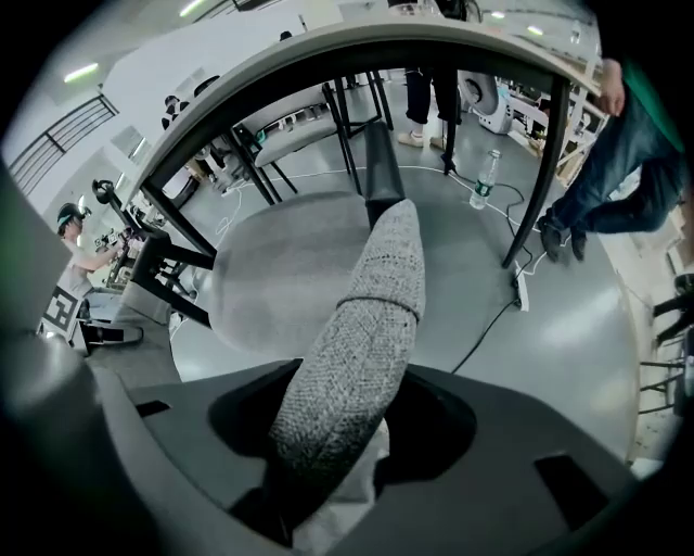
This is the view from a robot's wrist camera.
deeper of the point at (x=277, y=222) and the point at (x=459, y=367) = point at (x=459, y=367)
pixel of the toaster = Not visible.
bottle (x, y) = (x=483, y=179)
seat (x, y) = (x=283, y=273)
